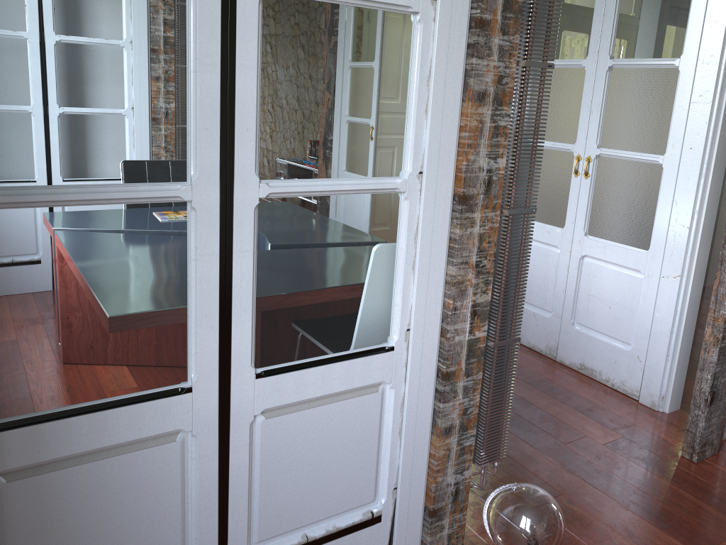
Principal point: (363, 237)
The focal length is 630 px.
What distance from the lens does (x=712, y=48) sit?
263 cm

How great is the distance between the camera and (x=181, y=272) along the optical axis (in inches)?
52.6

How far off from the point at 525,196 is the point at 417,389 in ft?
2.02

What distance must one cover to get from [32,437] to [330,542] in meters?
0.86

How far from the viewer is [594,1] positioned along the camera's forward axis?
10.3 feet

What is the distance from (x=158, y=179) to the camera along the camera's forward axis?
4.15 ft

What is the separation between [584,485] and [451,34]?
176 centimetres

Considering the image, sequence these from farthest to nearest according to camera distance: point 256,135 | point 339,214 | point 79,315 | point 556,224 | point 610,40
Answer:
point 556,224, point 610,40, point 339,214, point 256,135, point 79,315

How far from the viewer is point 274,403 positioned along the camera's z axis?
4.98 ft

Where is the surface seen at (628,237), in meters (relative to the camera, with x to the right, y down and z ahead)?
(1.29, 0.00, 3.06)

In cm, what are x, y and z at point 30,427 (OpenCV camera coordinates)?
(-65, 37, 123)

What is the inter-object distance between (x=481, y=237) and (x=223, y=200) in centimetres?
75

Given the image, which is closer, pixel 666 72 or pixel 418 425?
pixel 418 425

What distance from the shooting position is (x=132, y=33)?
118 cm

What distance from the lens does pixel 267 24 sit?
132 cm

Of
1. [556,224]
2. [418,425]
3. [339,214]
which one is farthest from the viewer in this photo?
[556,224]

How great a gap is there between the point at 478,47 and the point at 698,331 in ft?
10.9

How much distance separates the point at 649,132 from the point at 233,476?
7.95 feet

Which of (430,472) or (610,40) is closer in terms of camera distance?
(430,472)

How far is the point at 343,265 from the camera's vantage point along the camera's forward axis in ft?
5.11

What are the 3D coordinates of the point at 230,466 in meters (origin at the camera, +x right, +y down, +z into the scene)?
(-0.31, 0.54, 1.49)

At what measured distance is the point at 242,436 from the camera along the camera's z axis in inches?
58.6

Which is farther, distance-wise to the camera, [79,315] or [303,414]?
[303,414]
